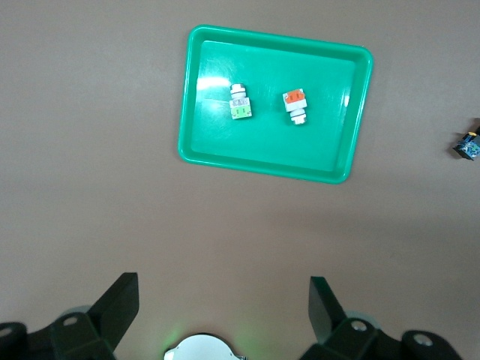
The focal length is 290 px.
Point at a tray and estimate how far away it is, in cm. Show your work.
Position in the image: (329, 150)
Edges: (183, 92), (362, 117)
Apparent span = sqrt((362 - 183)**2 + (117 - 92)**2) = 181 px
Actual span ~ 33.8 cm
Distance = focal length * actual span / apparent span = 290 * 33.8 / 181 = 54.2 cm
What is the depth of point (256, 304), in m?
0.659
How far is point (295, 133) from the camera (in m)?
0.574
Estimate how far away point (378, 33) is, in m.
0.530
